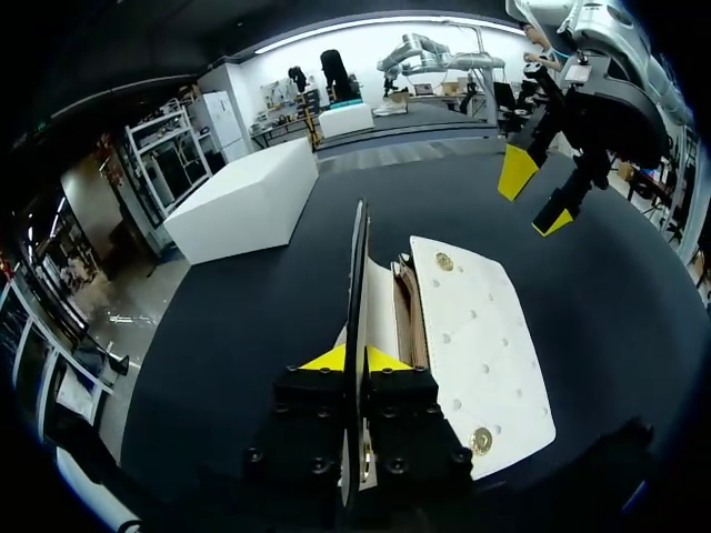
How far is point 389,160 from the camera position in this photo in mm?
740

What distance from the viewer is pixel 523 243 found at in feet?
1.08

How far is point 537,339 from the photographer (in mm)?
212

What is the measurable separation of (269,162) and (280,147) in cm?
20.0

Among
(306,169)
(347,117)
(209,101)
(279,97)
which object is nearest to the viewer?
(306,169)

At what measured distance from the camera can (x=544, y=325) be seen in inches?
8.65

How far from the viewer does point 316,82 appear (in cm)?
417.9

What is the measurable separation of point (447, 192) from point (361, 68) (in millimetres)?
5308

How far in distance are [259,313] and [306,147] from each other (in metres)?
0.54

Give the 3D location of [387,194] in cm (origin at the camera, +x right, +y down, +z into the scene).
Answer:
(7.7, -16.9, 54.7)

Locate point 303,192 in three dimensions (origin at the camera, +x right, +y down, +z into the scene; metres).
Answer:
(-0.138, -0.195, 0.603)

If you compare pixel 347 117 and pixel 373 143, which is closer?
pixel 373 143

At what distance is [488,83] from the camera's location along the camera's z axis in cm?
141.5

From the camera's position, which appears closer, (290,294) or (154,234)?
(290,294)

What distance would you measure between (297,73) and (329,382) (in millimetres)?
5860

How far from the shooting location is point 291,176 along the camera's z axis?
0.53 m

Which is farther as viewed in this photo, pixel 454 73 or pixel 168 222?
pixel 454 73

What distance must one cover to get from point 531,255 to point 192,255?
0.74 m

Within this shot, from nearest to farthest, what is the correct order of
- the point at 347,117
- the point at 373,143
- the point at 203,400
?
the point at 203,400, the point at 373,143, the point at 347,117

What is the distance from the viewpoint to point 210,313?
37.3cm

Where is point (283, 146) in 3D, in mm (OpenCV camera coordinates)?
(-223, -373, 648)

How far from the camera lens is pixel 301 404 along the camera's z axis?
72 mm

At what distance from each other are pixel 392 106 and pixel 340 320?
2.04 metres
